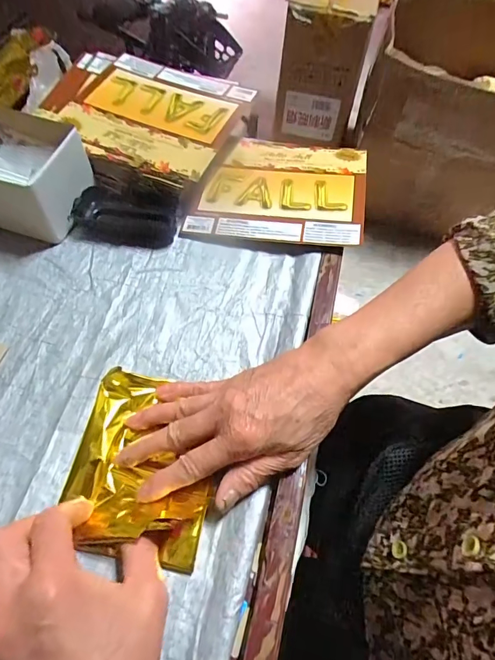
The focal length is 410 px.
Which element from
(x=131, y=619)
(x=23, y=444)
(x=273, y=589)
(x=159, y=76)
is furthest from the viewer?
(x=159, y=76)

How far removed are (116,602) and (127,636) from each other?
0.058ft

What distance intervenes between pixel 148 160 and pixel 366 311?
0.948 ft

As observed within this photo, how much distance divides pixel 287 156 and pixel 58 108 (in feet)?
0.899

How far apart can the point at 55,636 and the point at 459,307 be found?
1.087ft

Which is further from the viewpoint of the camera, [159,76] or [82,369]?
[159,76]

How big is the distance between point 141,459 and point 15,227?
0.292 m

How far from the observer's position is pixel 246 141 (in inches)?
20.24

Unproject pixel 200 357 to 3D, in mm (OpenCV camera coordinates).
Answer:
(-43, 25, 378)

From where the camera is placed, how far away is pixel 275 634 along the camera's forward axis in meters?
0.261

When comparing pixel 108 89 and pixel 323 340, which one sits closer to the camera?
pixel 323 340

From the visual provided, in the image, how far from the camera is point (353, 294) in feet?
4.471

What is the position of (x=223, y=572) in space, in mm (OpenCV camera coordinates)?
(-17, 167, 284)

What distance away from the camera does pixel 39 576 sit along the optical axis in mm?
225

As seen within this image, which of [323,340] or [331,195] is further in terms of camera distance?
[331,195]

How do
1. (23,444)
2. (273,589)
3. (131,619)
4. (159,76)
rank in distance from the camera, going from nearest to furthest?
(131,619)
(273,589)
(23,444)
(159,76)

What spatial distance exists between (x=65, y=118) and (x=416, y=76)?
2.982 ft

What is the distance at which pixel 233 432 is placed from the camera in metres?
0.286

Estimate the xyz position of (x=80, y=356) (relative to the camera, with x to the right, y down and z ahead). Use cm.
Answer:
(-15.2, 2.4, 37.5)

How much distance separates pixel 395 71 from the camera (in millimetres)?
1060

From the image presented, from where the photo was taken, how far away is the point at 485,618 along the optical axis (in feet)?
0.647

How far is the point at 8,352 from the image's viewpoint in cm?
37.3

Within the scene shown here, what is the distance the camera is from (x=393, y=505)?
0.301 metres
